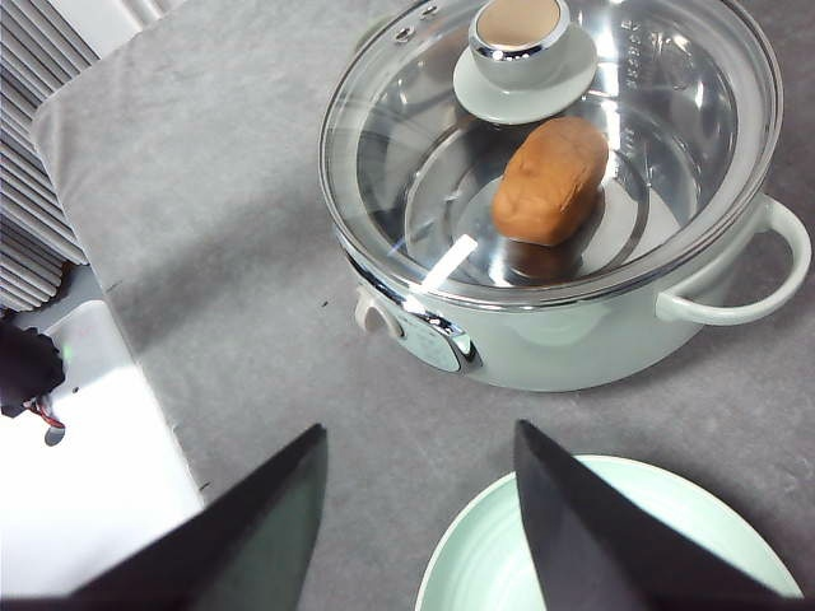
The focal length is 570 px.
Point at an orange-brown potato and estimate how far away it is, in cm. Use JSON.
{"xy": [552, 180], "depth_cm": 33.5}
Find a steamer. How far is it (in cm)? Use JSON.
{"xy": [562, 336], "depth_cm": 28.4}
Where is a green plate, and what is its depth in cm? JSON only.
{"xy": [718, 528], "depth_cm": 30.7}
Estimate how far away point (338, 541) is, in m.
0.372
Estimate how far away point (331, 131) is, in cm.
34.6
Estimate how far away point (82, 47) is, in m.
1.374
